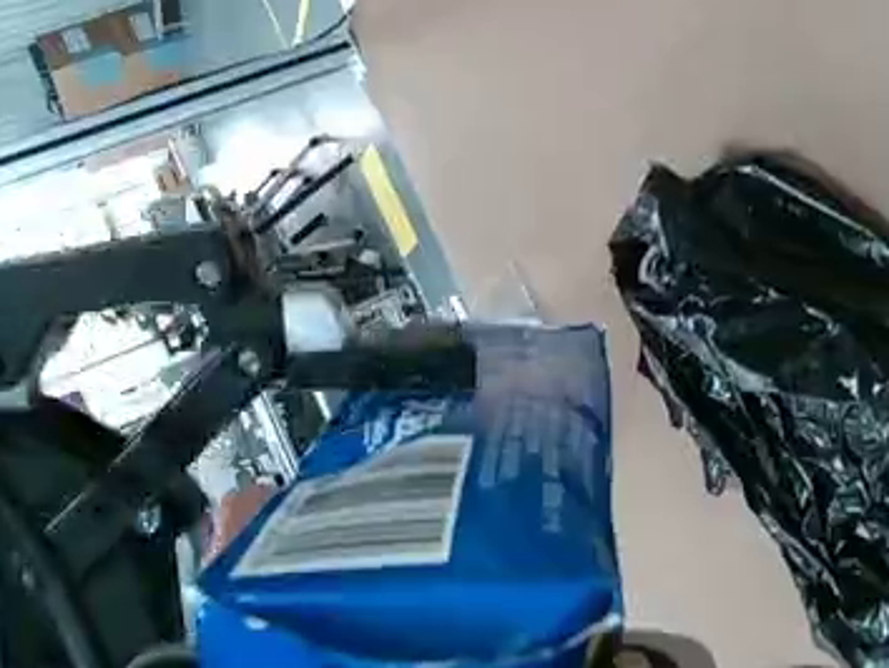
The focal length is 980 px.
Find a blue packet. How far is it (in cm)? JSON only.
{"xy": [398, 626], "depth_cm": 10.3}
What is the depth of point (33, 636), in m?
0.199
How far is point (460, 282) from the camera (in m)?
1.267
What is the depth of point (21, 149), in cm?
113.1
